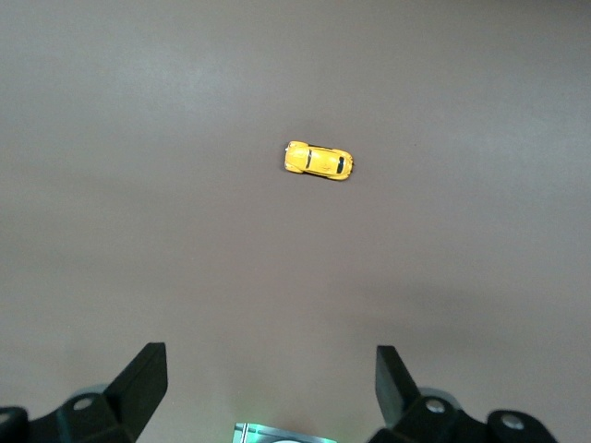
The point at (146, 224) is 0.0 cm above the table.
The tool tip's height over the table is 44.0 cm.
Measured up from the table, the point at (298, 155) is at 2.8 cm.
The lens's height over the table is 59.1 cm.
